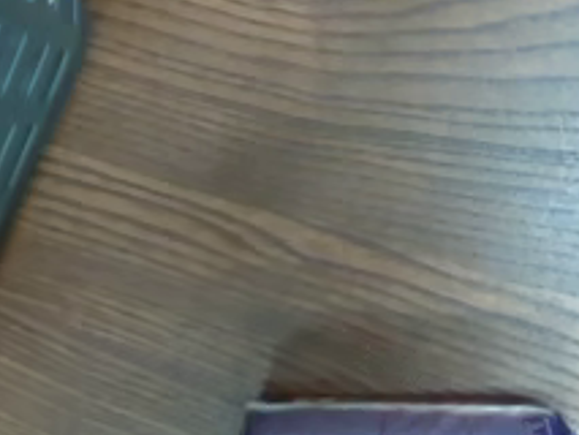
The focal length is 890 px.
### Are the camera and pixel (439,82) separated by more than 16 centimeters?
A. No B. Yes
B. Yes

